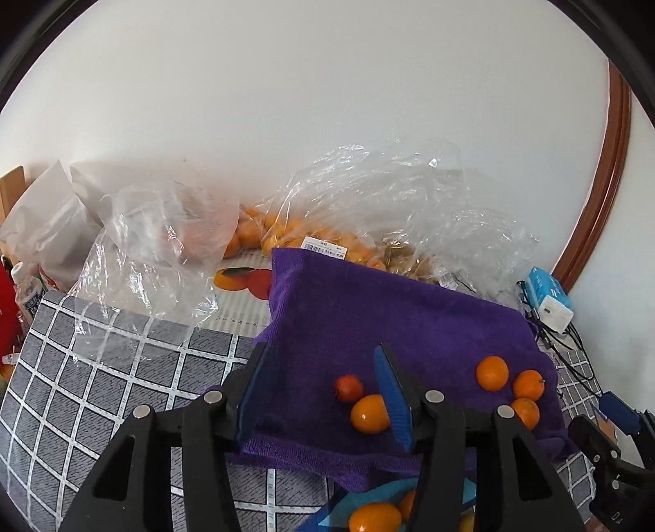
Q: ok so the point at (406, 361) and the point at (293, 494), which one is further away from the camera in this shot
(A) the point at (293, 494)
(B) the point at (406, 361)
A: (B)
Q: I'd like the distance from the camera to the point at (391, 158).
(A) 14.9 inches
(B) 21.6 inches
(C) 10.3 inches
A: (C)
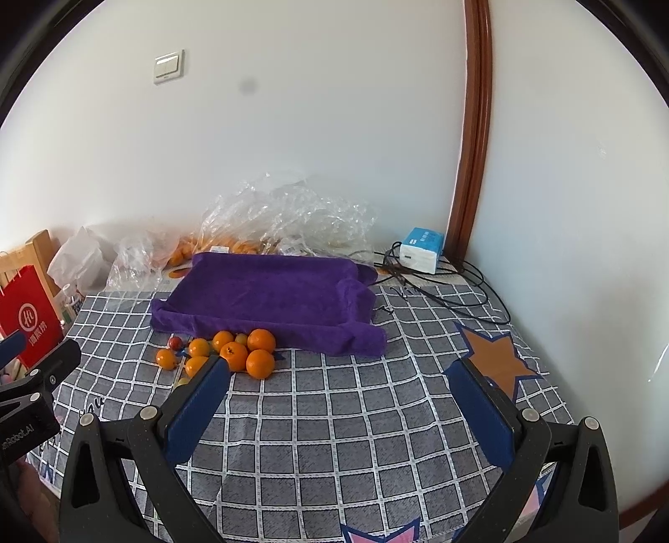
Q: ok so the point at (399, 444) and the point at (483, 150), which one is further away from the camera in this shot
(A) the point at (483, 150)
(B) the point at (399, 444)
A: (A)
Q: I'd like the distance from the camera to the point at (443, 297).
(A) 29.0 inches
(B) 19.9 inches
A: (B)
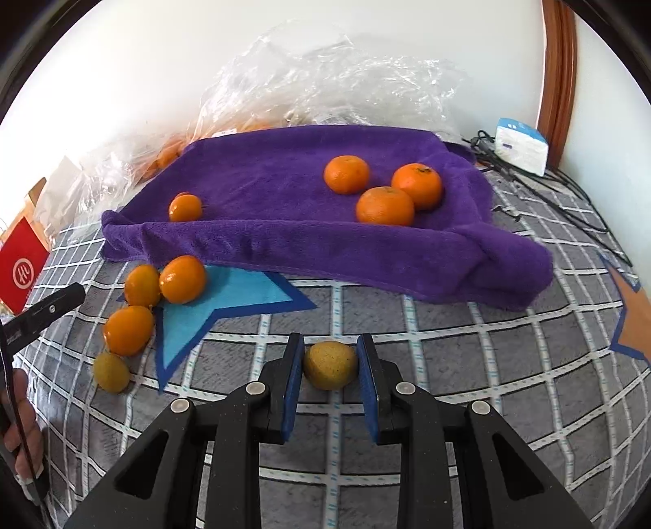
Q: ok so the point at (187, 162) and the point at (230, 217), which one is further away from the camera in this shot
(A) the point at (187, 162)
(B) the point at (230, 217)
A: (A)
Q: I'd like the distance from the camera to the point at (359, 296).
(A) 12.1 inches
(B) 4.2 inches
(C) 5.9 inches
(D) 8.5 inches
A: (C)
